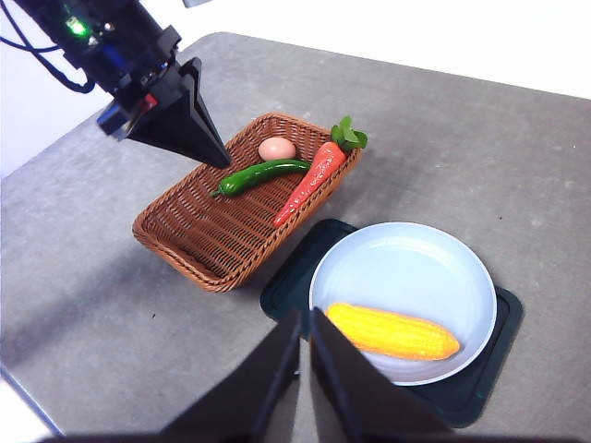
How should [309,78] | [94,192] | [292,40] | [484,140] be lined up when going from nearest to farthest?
[484,140] → [94,192] → [309,78] → [292,40]

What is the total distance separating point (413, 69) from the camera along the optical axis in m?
0.794

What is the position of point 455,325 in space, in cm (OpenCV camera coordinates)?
(16.4, 11.3, 45.0)

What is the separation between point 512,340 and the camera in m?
0.433

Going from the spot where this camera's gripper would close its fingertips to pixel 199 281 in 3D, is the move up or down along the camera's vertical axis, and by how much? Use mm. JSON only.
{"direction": "down", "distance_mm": 40}

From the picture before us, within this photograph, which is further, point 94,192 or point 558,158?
point 94,192

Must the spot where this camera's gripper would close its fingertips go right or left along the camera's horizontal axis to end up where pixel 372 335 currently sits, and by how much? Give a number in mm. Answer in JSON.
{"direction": "right", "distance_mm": 69}

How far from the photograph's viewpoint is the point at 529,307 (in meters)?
0.456

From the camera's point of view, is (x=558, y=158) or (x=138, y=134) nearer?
(x=138, y=134)

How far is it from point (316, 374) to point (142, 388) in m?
0.438

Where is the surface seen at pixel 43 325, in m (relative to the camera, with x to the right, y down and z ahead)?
(-0.338, 0.137, 0.545)

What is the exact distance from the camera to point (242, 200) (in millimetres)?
620

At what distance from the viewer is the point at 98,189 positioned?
2.330 ft

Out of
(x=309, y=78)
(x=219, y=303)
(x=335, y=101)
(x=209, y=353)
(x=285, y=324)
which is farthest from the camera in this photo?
(x=309, y=78)

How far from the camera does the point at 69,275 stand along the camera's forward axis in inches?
23.40

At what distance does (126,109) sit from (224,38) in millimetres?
752

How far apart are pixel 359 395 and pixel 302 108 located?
735 mm

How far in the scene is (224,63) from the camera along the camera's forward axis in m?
0.930

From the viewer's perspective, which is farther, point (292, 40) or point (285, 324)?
point (292, 40)

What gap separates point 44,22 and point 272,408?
0.348m

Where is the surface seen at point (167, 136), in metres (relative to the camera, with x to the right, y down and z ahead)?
(-0.123, -0.076, 0.379)

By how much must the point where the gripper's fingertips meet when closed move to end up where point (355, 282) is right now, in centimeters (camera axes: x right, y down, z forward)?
(6.3, 4.6, 37.9)

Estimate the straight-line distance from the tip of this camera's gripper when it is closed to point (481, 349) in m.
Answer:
0.350

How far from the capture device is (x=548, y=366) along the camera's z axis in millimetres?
415

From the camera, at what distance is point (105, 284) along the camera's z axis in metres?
0.574

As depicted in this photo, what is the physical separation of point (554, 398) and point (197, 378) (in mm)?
363

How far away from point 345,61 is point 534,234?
1.709ft
